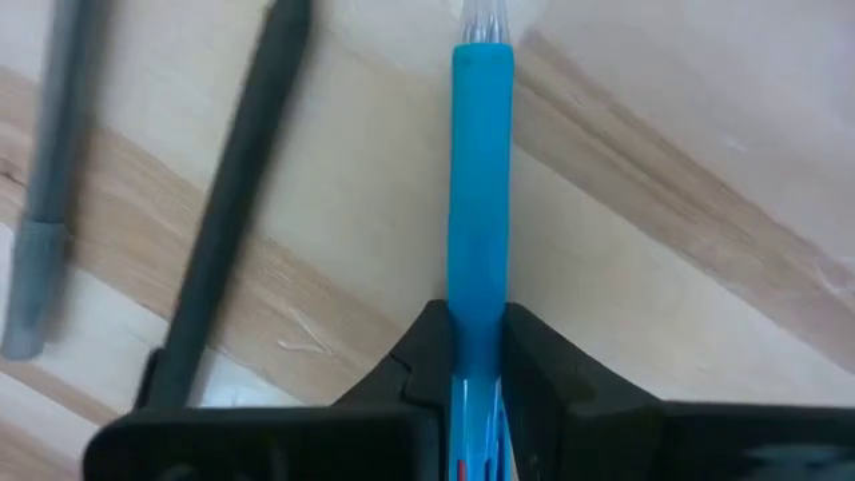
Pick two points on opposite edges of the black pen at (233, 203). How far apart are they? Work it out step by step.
Real size ~ 1.0 cm
Endpoints: (209, 196), (253, 210)
Size in pixels = sqrt((253 - 209)**2 + (210 - 196)**2) = 46 px
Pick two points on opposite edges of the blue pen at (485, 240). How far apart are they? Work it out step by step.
Real size ~ 1.3 cm
Endpoints: (448, 240), (508, 240)
Size in pixels = 508 - 448 = 60 px
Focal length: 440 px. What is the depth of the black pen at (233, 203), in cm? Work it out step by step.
Distance from the camera = focal length * real size / size in pixels = 440 * 1.0 / 46 = 9.6 cm
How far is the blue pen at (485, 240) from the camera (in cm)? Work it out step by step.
Distance from the camera = focal length * real size / size in pixels = 440 * 1.3 / 60 = 9.5 cm
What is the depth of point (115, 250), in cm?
11.1
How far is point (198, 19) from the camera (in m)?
0.098
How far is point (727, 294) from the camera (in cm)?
10.4
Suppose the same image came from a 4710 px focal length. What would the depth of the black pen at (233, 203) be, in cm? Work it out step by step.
Distance from the camera = focal length * real size / size in pixels = 4710 * 1.0 / 46 = 102.4 cm
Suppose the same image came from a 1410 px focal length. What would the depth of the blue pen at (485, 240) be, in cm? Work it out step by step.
Distance from the camera = focal length * real size / size in pixels = 1410 * 1.3 / 60 = 30.6 cm
